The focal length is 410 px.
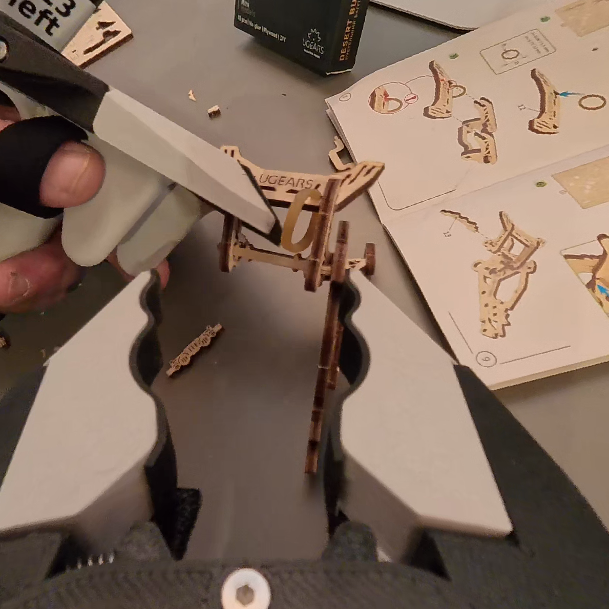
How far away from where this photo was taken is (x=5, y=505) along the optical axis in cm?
5.6

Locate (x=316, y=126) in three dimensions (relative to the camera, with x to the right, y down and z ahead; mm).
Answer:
(3, -101, 240)

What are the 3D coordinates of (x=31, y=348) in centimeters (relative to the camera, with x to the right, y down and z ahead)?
(-14.5, 2.3, 19.7)

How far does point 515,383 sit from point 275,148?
0.170 meters

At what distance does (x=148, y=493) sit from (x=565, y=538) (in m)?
0.064

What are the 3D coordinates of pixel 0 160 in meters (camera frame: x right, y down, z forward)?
(-0.100, -0.047, 0.123)

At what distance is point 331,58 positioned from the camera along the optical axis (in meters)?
0.237

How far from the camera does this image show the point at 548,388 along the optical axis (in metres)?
0.158

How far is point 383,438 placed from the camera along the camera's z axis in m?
0.076

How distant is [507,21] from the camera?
0.228 metres

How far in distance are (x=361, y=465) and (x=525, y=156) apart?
0.182 meters

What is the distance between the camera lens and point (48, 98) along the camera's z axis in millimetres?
123

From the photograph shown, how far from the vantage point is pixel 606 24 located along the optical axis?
0.711 ft

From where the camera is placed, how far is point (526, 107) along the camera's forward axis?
0.682 ft

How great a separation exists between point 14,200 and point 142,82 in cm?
20.7

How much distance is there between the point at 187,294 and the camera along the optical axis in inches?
7.86
